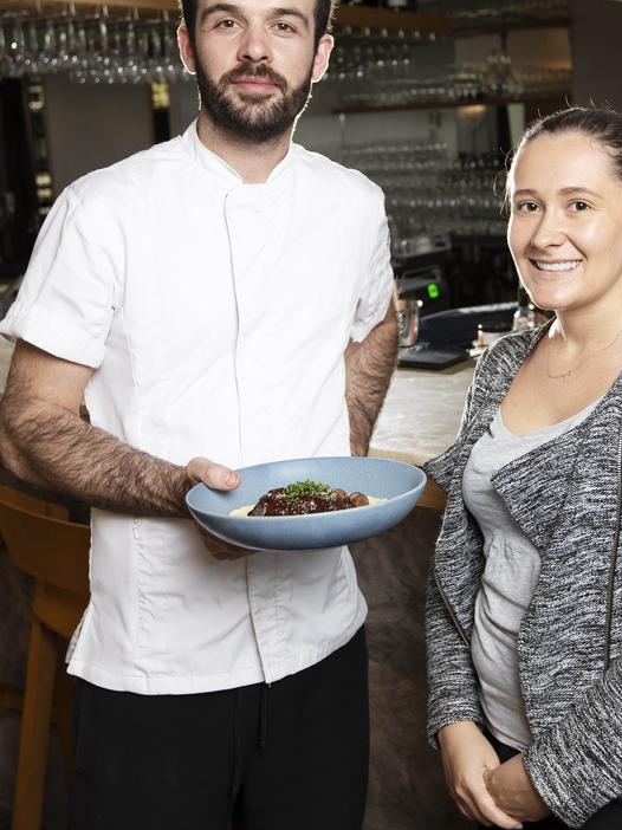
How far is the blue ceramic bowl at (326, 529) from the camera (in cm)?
132.7
